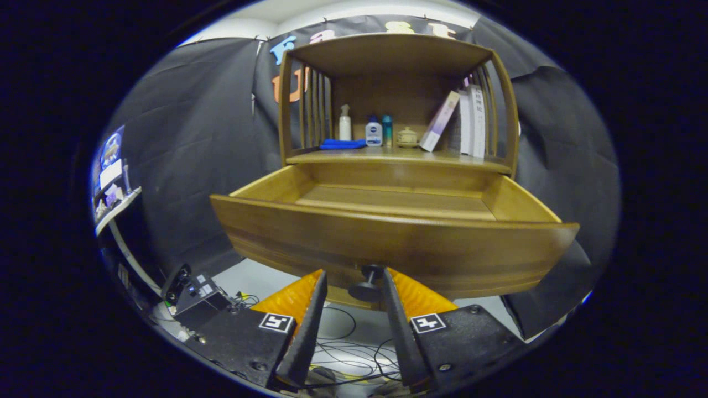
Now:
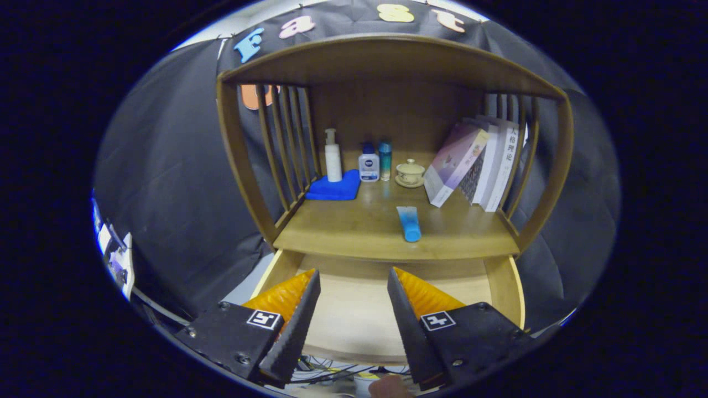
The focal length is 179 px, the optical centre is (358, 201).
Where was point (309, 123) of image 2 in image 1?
[329, 102]
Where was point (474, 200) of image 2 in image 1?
[462, 149]
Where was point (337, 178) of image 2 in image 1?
[347, 139]
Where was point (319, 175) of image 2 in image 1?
[333, 138]
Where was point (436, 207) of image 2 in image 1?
[428, 151]
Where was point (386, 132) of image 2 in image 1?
[389, 110]
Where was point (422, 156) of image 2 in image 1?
[417, 127]
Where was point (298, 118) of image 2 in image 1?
[323, 93]
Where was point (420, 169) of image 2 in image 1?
[414, 132]
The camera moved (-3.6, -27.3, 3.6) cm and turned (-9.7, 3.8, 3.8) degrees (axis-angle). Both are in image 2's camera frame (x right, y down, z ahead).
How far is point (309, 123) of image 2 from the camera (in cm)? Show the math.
Match in image 1: (329, 102)
Lens distortion: too large to triangulate
Estimated depth ≈ 46.3 cm
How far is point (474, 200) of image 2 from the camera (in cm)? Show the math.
Match in image 1: (462, 149)
Lens distortion: too large to triangulate
Estimated depth ≈ 40.0 cm
